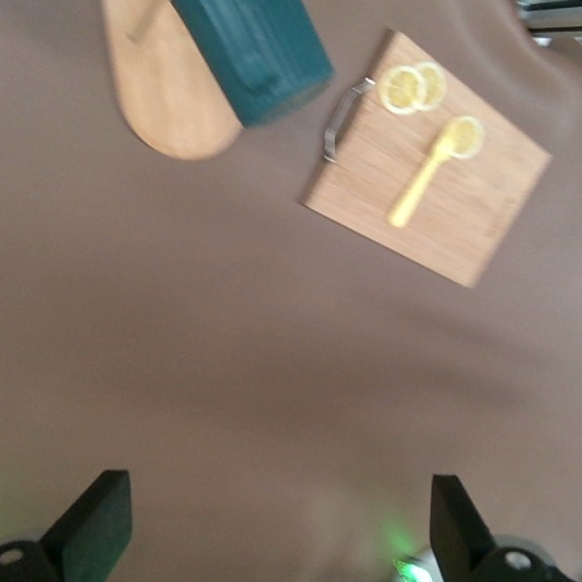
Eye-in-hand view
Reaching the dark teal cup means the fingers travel 0.02 metres left, 0.21 metres up and 0.17 metres forward.
